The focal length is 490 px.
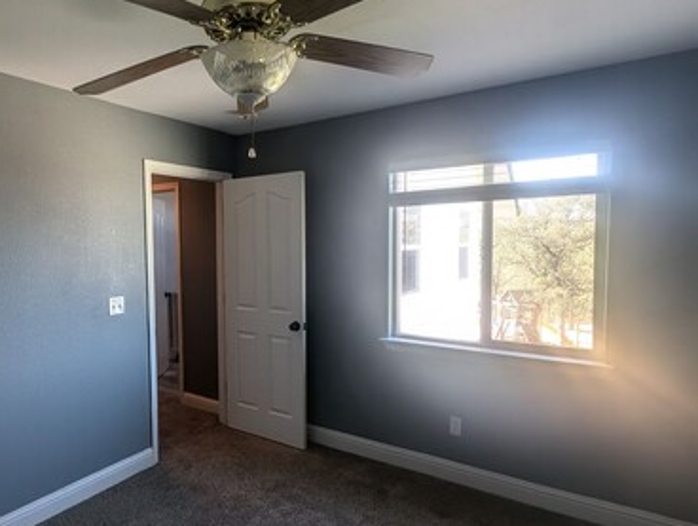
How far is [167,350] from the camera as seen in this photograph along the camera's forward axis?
5366 mm

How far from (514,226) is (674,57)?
1.06 m

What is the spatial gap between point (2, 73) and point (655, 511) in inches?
159

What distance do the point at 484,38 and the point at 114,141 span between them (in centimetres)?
217

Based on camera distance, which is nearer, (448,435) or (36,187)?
(36,187)

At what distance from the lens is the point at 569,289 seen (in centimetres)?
297

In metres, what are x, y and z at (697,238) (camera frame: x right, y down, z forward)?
(1.62, -0.11, 2.67)

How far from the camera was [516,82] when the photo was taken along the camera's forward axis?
9.80 feet

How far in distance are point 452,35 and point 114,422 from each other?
2900 millimetres

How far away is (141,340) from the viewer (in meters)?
3.16

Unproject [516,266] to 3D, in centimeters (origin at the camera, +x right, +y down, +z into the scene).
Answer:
(94, 3, 310)

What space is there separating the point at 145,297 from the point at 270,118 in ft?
5.09

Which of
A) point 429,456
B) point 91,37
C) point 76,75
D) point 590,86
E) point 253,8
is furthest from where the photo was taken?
point 429,456

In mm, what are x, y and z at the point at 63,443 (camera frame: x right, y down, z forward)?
(-1690, 1063, 2631)

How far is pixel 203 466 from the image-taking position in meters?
3.25

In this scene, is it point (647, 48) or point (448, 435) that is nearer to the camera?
point (647, 48)

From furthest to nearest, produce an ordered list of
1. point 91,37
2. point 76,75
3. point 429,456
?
point 429,456 → point 76,75 → point 91,37

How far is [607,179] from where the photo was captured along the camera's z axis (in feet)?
9.23

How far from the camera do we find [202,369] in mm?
4421

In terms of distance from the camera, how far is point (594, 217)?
2892mm

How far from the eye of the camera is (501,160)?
3043 millimetres

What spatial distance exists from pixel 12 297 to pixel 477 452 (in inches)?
113

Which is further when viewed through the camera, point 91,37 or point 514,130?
point 514,130
